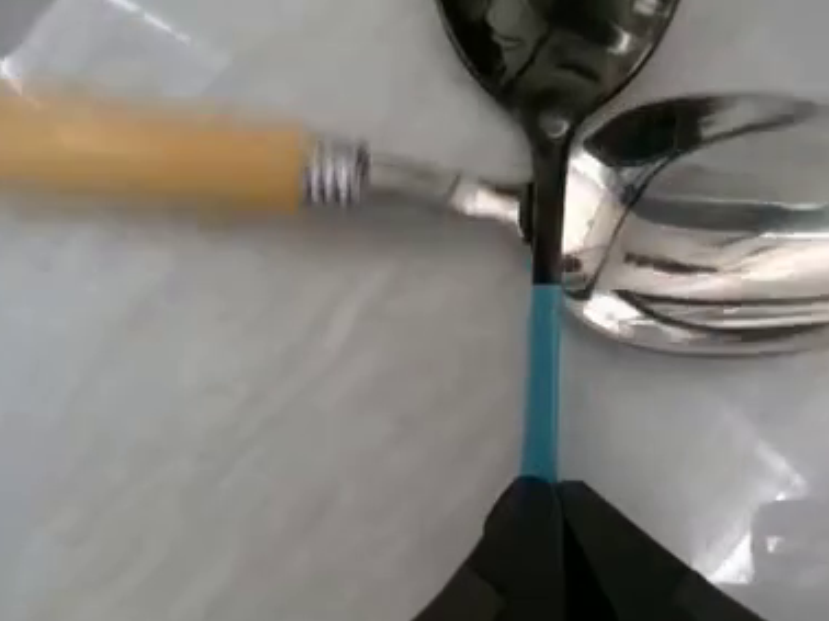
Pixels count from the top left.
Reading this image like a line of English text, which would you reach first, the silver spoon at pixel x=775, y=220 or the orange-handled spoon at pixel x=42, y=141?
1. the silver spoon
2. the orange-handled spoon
2.
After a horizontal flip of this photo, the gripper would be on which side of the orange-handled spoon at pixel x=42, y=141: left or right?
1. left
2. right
1.
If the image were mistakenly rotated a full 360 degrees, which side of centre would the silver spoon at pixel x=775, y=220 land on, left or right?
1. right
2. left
1.
